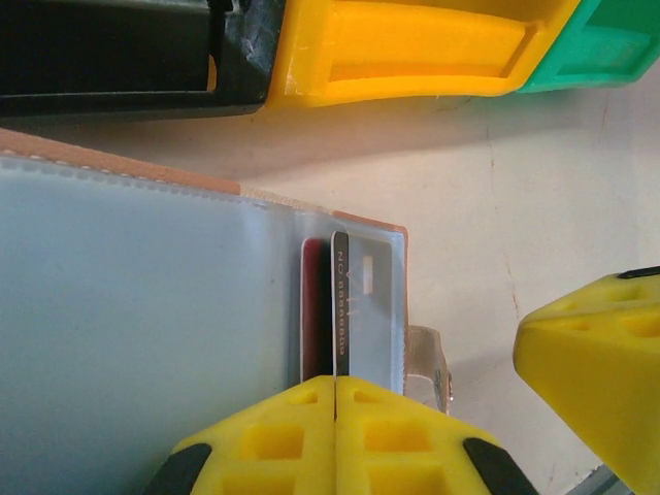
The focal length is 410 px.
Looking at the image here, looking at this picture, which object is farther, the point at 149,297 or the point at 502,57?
the point at 502,57

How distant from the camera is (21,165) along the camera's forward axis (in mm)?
68

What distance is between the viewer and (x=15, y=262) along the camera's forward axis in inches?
2.54

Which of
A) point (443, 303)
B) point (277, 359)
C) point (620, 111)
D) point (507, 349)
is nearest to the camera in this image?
point (277, 359)

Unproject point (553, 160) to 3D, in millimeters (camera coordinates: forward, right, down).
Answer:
(241, 133, -52)

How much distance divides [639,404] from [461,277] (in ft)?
0.367

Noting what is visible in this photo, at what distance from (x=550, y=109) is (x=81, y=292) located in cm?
26.0

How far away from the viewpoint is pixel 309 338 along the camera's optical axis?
0.092 meters

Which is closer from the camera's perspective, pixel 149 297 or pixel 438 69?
pixel 149 297

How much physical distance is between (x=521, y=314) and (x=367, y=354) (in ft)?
0.476

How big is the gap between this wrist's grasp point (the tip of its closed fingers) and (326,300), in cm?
2.2

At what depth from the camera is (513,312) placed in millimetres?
215

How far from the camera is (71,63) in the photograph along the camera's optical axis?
7.7 centimetres

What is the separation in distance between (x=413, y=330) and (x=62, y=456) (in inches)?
4.92

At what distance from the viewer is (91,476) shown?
70 mm

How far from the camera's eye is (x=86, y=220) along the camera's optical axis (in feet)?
0.228

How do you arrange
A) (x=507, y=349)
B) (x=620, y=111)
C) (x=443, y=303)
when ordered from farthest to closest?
1. (x=620, y=111)
2. (x=507, y=349)
3. (x=443, y=303)

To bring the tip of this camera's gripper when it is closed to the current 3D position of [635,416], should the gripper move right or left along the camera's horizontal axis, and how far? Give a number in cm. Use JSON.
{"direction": "right", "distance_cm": 6.2}

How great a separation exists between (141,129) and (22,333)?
0.072m

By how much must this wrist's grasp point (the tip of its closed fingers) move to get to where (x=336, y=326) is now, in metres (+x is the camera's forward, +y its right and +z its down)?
(0.001, 0.000, -0.016)

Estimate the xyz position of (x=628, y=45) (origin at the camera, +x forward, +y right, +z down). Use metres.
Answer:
(0.204, 0.151, -0.102)

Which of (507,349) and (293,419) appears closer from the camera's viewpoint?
(293,419)

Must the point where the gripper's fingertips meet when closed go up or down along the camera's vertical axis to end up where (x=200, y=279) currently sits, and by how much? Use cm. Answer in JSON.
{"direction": "up", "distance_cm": 2.8}

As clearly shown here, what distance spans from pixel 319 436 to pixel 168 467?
2.3 cm

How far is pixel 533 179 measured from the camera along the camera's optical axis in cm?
22.9

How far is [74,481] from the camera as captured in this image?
2.73 inches

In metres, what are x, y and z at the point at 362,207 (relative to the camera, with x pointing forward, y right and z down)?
(0.162, 0.013, -0.016)
